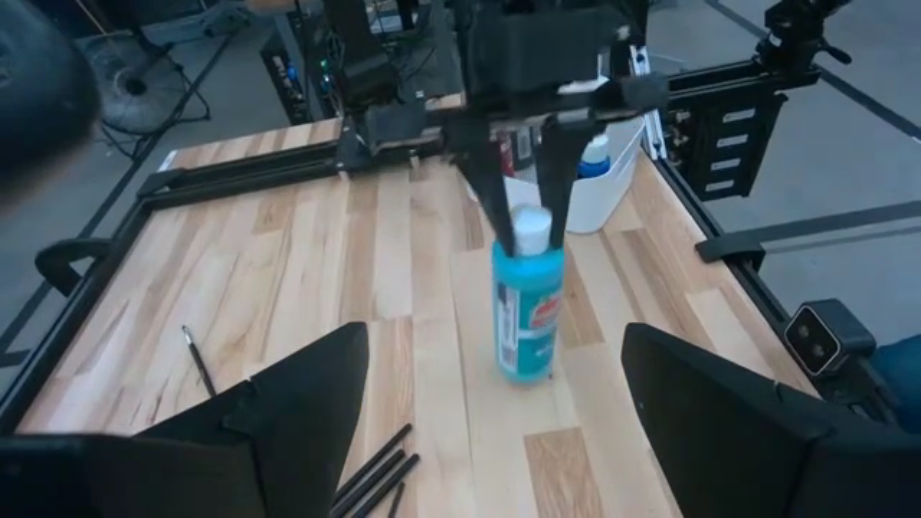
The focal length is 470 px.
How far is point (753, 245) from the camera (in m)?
0.466
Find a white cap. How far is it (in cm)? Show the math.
Position in the image: (533, 217)
Endpoints: (531, 205), (531, 255)
Span in the image = 255 − 205 = 50 px
True span ≈ 3.2 cm
Distance from the camera = focal length × true span / span in the image = 470 × 3.2 / 50 = 30.1 cm
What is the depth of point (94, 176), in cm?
273.9
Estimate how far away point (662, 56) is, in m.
2.630
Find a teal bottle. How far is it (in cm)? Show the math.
Position in the image: (528, 272)
Endpoints: (492, 294), (561, 294)
Span in the image = 561 − 492 = 69 px
True span ≈ 4.7 cm
Distance from the camera = focal length × true span / span in the image = 470 × 4.7 / 69 = 32.0 cm
